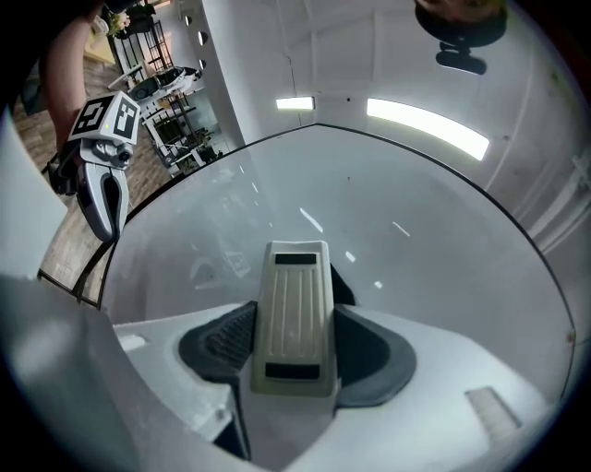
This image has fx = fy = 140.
the depth at the point at (388, 178), in cm? Round it.

27

Distance between the point at (388, 178) and the point at (412, 230) please
Measure in cm. Round it.

15

What is the distance between the camera and the point at (174, 250), in cm? Round it.

22

How far do you reckon the point at (174, 250) is from the point at (249, 206), in cm? Round it.

18

